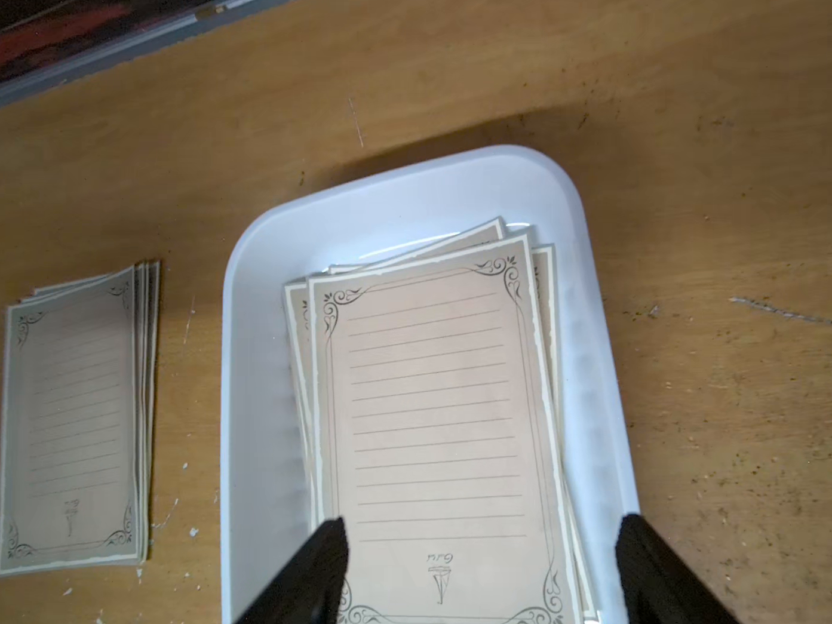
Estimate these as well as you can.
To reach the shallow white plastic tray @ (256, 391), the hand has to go left.
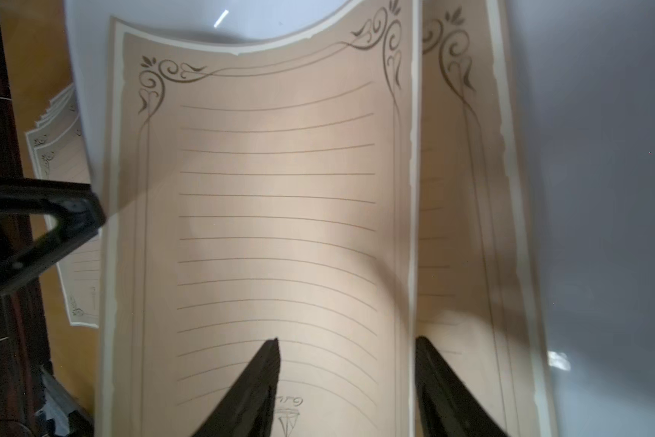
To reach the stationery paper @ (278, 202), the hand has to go left.
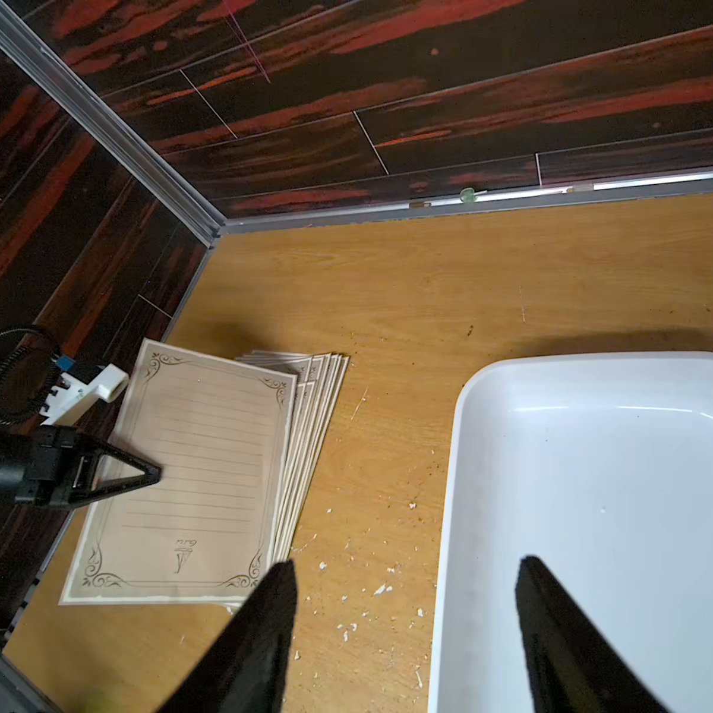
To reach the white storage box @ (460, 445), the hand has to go right.
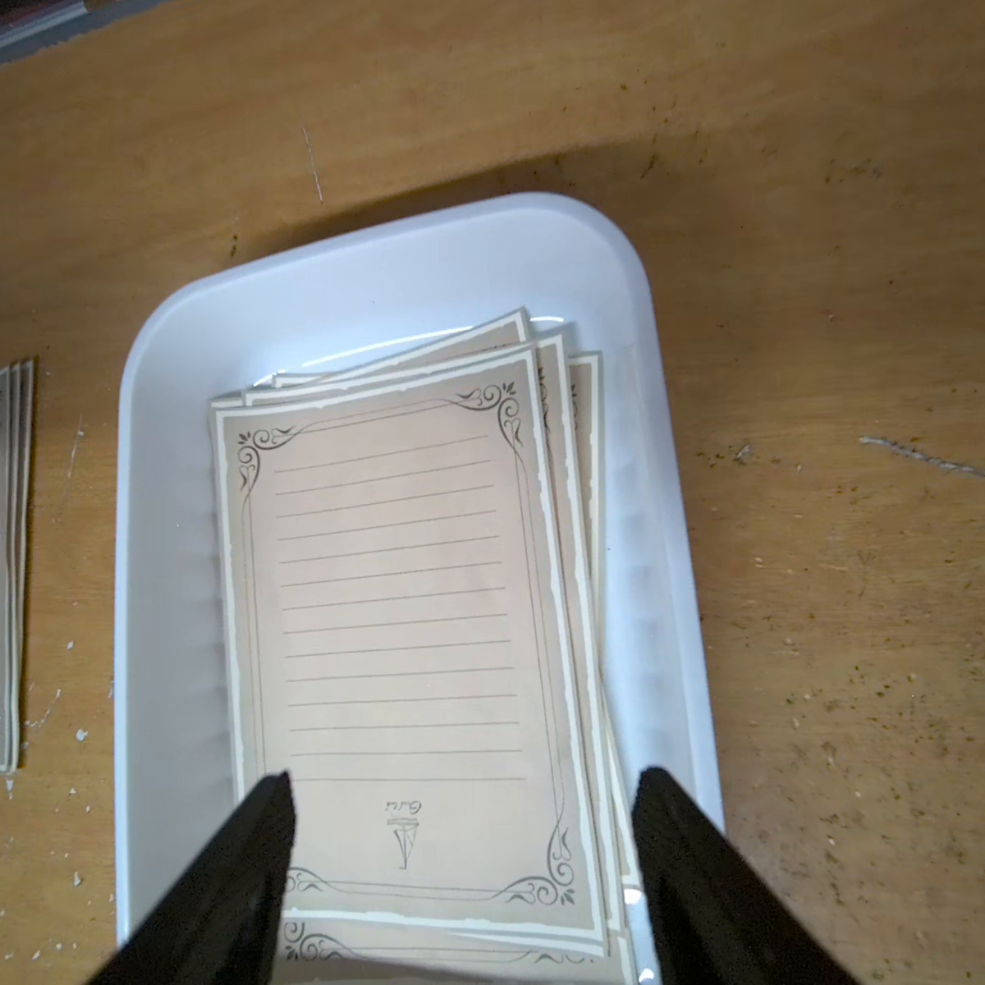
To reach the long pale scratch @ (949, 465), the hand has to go right.
